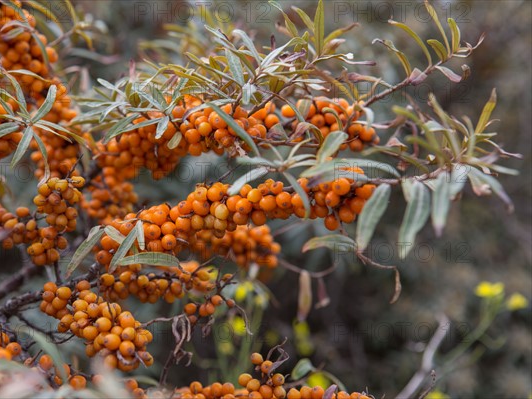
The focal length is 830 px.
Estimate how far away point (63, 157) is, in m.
0.497
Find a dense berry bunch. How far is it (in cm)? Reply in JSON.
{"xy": [99, 325], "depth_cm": 39.6}
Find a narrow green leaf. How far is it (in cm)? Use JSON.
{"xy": [351, 163], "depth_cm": 36.2}
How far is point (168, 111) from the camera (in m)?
0.425
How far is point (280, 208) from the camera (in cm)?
40.2
